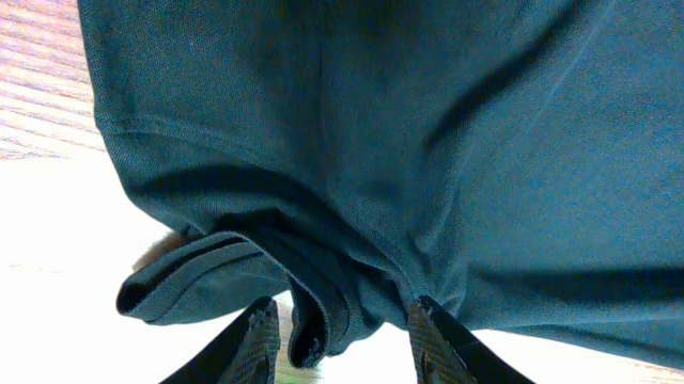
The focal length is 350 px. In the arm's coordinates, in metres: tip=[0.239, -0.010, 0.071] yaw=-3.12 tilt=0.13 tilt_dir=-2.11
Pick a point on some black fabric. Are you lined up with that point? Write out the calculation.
Black fabric: at (425, 145)
Going straight down, the gripper lands at: (331, 204)
Offset right in the picture: about 0.045 m
Offset up in the picture: about 0.029 m
Picture right, in the arm's axes = (cos(yaw), sin(yaw)) = (cos(-3.12), sin(-3.12)) = (-1.000, -0.022)
Picture up, in the arm's axes = (-sin(yaw), cos(yaw)) = (0.022, -1.000)
Move = offset right * picture right + offset up * picture up = 0.045 * (-1.000, -0.022) + 0.029 * (0.022, -1.000) = (-0.044, -0.030) m
Goal = tip + move = (0.239, -0.010) + (-0.044, -0.030) = (0.195, -0.040) m
Distance to move = sqrt((-0.044)^2 + (-0.030)^2) = 0.053 m
Lined up (within 0.02 m)? 0.053 >= 0.02, so no
